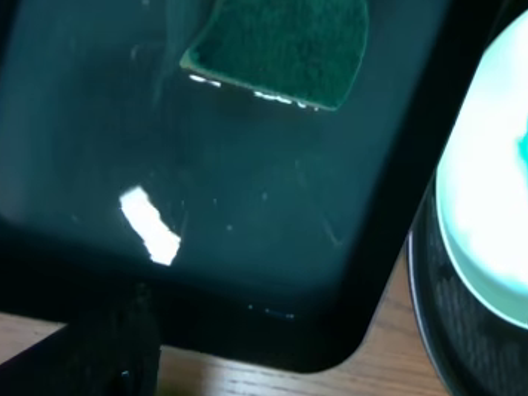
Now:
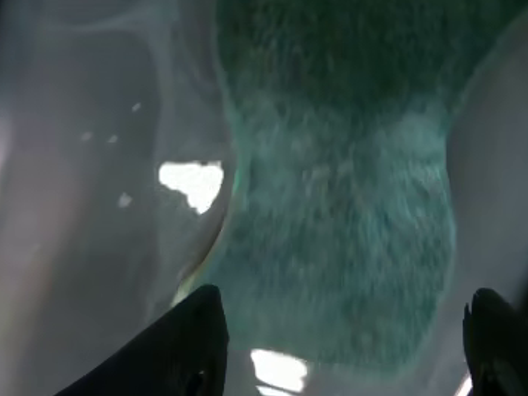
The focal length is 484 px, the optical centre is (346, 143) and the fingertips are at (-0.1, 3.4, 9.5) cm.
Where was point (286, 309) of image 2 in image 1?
[260, 48]
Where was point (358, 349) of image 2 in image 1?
[309, 79]
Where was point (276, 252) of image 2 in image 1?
[253, 7]
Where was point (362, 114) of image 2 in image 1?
out of view
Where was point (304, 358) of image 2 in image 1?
[273, 86]
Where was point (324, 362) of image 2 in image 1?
[286, 91]
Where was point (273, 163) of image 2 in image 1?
out of view
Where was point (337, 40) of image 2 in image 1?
out of view
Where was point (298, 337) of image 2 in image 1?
[268, 68]
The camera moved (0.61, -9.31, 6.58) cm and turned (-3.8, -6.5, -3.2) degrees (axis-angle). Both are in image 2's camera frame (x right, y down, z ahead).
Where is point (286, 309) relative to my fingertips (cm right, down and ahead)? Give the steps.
In image 1: (260, 48)
Lens distortion: small
With the camera's turn undone = (260, 48) rotated by (3.8, 6.5, 3.2) degrees = (321, 12)
Disparity in y = 12 - 309 = -297 px
Pixels from centre = 12 - 143 = -131 px
Depth = (focal length * move down - pixels from centre * move ahead) / disparity = (484 * (-9.31) - (-131) * 6.58) / (-297) = (-4506.04 - (-861.98)) / (-297) = -3644.06 / (-297) = 12.3 cm
Right of the camera = (x - centre x) * depth / focal length = (286 - 346) * 12.3 / 484 = -1.5 cm
Down from the camera = (y - centre y) * depth / focal length = (309 - 143) * 12.3 / 484 = 4.2 cm
From the fingertips = (right, down, depth) - fingertips = (-1.5, 4.2, 12.3) - (-0.1, 3.4, 9.5) = (-1.4, 0.8, 2.8) cm
Would closing now pinch that exact spot? no
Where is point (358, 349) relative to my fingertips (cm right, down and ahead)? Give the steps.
In image 1: (309, 79)
Lens distortion: small
With the camera's turn undone = (309, 79) rotated by (3.8, 6.5, 3.2) degrees = (368, 46)
Disparity in y = 46 - 349 = -303 px
Pixels from centre = 46 - 143 = -97 px
Depth = (focal length * move down - pixels from centre * move ahead) / disparity = (484 * (-9.31) - (-97) * 6.58) / (-303) = (-4506.04 - (-638.26)) / (-303) = -3867.78 / (-303) = 12.8 cm
Right of the camera = (x - centre x) * depth / focal length = (358 - 346) * 12.8 / 484 = 0.3 cm
Down from the camera = (y - centre y) * depth / focal length = (349 - 143) * 12.8 / 484 = 5.4 cm
From the fingertips = (right, down, depth) - fingertips = (0.3, 5.4, 12.8) - (-0.1, 3.4, 9.5) = (0.4, 2.0, 3.3) cm
Would closing now pinch that exact spot? no
